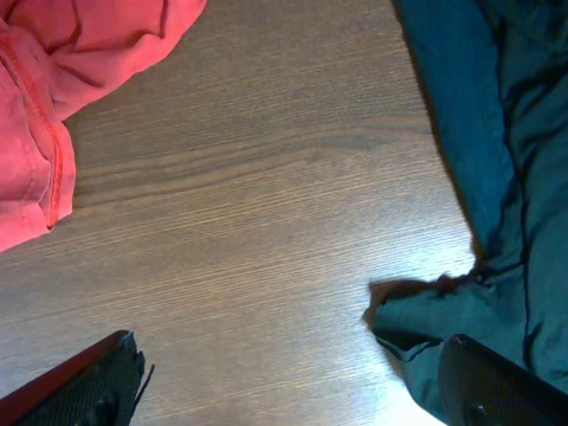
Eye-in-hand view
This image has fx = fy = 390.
* **fingertip-to-dark garment at 546,71 displacement:** right 183mm; up 50mm; forward 220mm
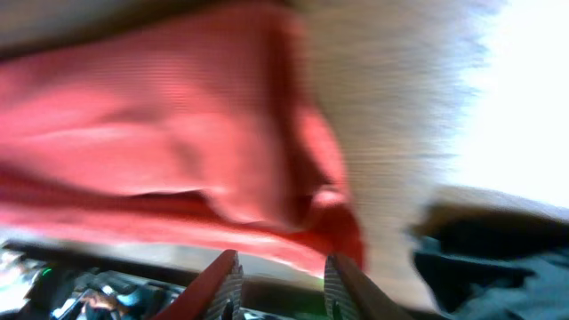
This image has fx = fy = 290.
* **fingertip-to-fabric at 169,147 displacement:** left 40mm; up 33mm; forward 22mm
